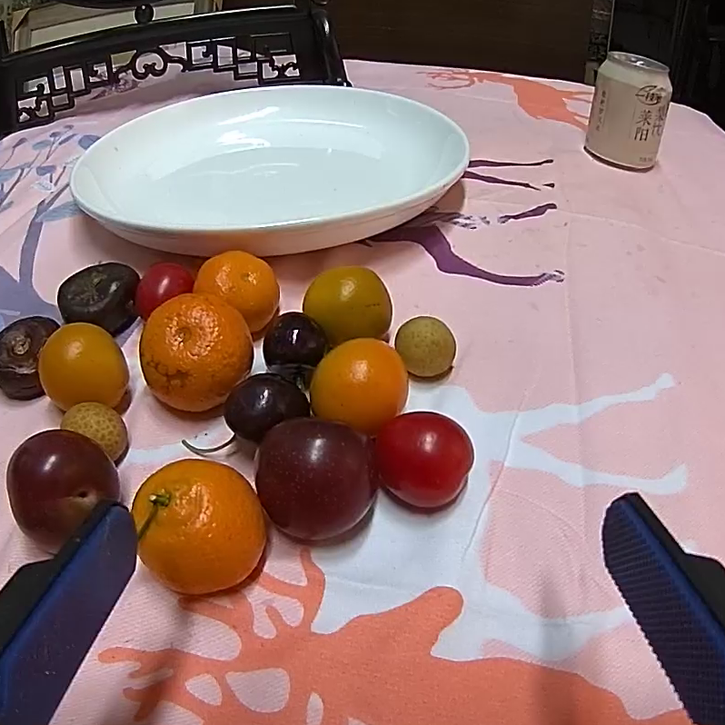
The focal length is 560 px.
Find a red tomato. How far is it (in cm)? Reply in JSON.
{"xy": [423, 451], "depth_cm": 17.1}
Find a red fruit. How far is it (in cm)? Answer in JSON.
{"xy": [60, 471], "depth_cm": 14.8}
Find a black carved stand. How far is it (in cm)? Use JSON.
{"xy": [267, 45], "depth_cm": 50.3}
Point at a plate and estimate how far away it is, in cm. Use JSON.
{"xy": [297, 168], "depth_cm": 36.9}
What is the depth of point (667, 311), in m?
0.26
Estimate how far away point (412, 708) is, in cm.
12.9
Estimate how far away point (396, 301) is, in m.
0.27
